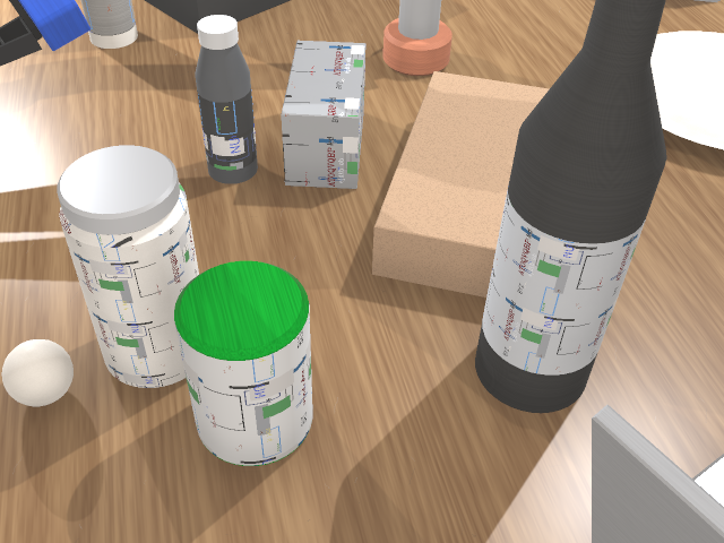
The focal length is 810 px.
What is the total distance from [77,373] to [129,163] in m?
0.165

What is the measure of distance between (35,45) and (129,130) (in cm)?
11.3

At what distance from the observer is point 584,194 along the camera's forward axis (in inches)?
15.77

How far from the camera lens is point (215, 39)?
60.0 centimetres

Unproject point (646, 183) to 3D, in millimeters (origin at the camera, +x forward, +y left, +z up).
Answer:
(403, -141, 43)

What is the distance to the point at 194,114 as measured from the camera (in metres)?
0.761

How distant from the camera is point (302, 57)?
2.295 ft

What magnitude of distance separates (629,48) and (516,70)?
47.6 centimetres

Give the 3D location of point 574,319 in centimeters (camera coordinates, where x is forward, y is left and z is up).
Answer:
(46.4, -12.1, -2.7)

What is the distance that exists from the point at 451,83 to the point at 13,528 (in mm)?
494

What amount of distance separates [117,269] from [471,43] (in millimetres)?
546

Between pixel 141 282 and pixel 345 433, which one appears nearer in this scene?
pixel 141 282

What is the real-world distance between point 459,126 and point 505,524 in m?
0.334

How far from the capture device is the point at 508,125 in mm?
674

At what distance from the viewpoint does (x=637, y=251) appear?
64.0 centimetres

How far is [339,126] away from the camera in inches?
25.30

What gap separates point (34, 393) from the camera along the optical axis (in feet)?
1.626

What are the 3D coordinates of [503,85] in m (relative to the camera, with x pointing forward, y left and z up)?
(0.717, -0.126, 0.165)

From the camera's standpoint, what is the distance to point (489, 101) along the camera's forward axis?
0.698 meters
